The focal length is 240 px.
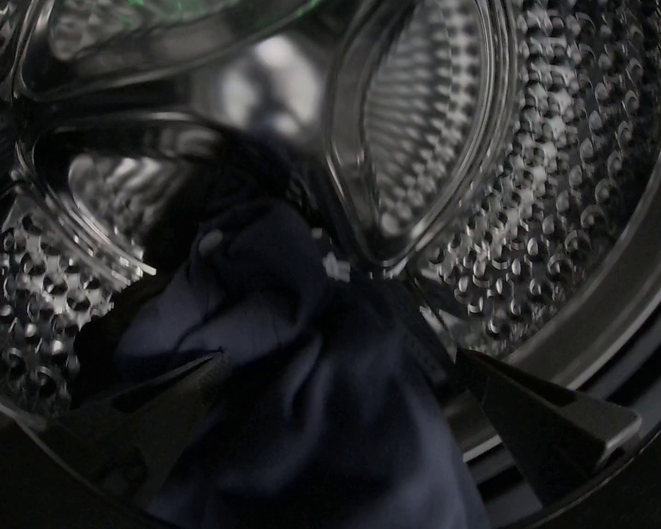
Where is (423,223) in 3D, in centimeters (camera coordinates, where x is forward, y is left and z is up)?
(30.2, -12.4, 5.2)

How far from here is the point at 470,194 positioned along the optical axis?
269mm

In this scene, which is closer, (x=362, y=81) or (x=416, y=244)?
(x=362, y=81)

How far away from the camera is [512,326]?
199 millimetres

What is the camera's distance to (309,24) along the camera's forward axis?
0.362 ft

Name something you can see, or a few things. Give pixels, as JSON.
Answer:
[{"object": "drum", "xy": [579, 157]}]

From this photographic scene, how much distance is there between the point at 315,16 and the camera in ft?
0.354

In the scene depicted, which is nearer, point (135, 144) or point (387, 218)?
point (135, 144)

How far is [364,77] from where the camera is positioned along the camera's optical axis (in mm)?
151

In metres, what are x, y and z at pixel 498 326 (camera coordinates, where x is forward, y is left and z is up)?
(0.211, -0.170, -0.068)

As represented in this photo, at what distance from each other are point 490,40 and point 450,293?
30.2 cm

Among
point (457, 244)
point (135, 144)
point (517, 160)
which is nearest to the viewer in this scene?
point (135, 144)

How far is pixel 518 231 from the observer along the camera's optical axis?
21.1cm

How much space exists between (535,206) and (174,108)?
0.332 m

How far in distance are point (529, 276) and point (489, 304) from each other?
2.01 inches

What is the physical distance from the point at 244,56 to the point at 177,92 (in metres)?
0.052

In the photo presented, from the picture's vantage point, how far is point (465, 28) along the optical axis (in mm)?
170

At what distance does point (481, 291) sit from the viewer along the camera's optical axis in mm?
238
